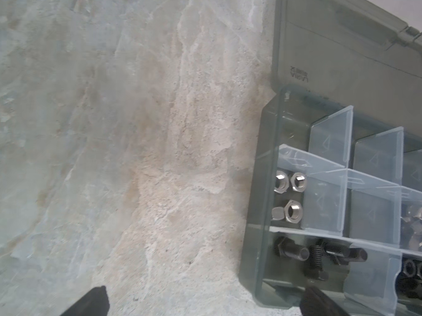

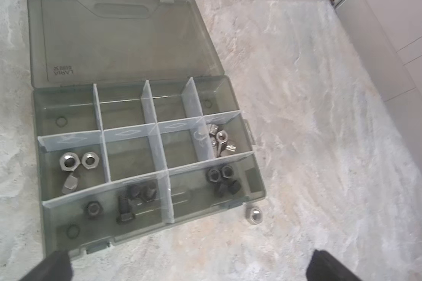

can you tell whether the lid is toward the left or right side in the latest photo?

left

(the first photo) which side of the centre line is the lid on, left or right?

right

